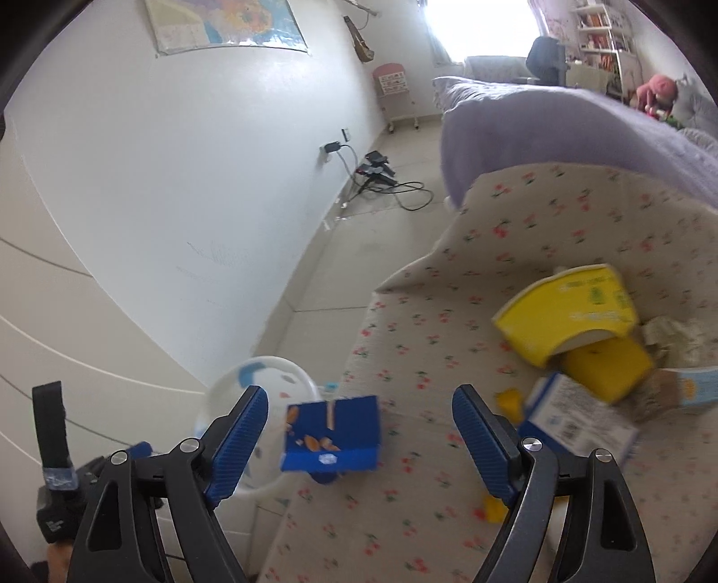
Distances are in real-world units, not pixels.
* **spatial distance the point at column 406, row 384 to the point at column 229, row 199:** 65.3 centimeters
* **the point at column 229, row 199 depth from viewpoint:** 62.5 centimeters
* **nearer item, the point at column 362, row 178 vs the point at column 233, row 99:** the point at column 233, row 99
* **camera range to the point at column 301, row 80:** 90.8 centimeters
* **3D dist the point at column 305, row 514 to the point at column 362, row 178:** 149.5 centimeters
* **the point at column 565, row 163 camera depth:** 16.3 centimeters
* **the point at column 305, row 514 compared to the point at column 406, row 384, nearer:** the point at column 305, row 514
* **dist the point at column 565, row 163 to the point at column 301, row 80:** 128.7 centimeters
